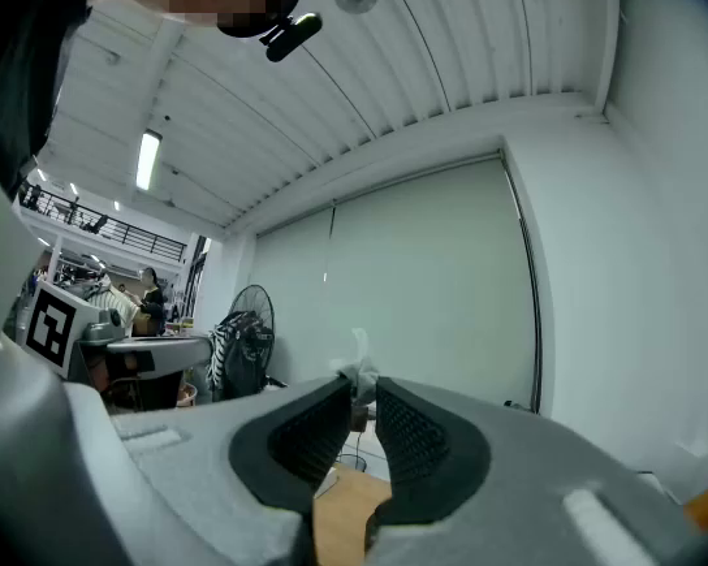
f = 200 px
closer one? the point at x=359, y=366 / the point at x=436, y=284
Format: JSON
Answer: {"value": "point at x=359, y=366"}
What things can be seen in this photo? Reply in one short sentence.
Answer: There is a gripper holding something whitish, a large window blind, a standing fan, a black-and-white square marker, ceiling lights and a person in the background.
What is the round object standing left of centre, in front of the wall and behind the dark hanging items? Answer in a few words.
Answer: A large fan
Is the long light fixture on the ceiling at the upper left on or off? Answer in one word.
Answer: On
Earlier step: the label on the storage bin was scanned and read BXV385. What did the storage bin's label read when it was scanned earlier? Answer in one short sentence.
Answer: The storage bin's label read BXV385.
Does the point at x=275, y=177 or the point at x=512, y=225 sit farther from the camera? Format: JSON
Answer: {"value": "point at x=275, y=177"}
